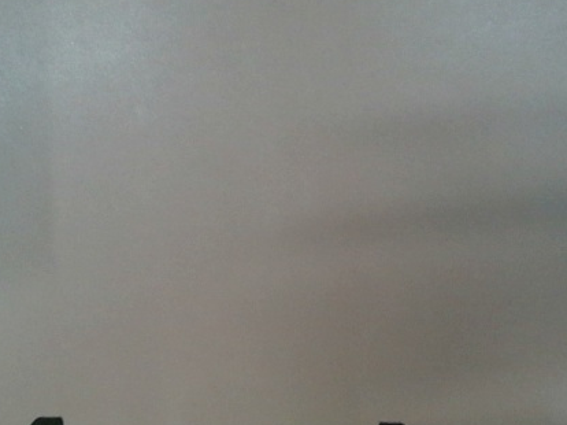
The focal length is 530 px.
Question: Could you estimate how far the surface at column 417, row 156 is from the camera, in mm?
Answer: ~609 mm

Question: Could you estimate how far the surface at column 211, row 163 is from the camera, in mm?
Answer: ~595 mm

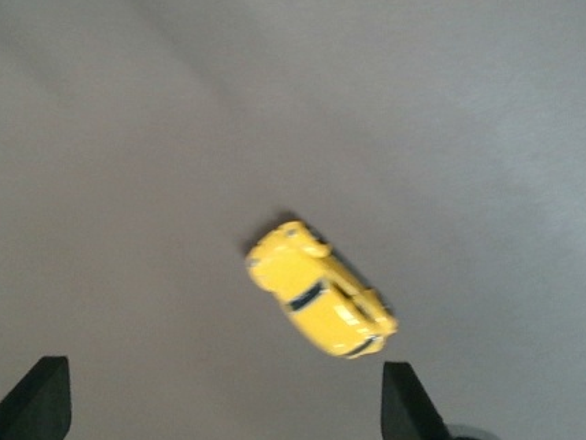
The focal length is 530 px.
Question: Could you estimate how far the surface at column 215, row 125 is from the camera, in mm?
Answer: ~314 mm

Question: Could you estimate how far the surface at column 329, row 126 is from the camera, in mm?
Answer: ~311 mm

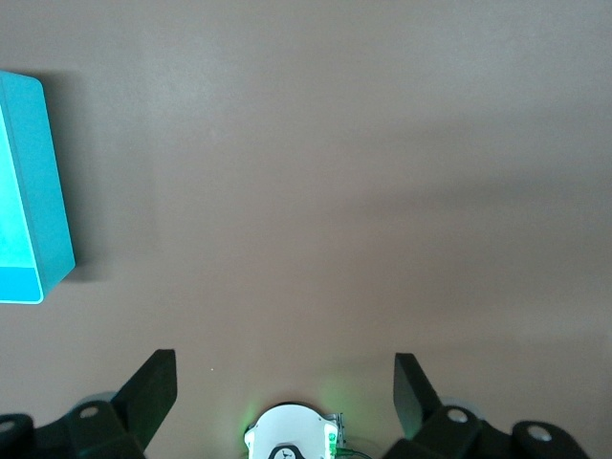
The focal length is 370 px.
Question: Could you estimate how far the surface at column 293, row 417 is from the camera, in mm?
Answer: ~708 mm

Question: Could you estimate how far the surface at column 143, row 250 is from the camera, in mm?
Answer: ~621 mm

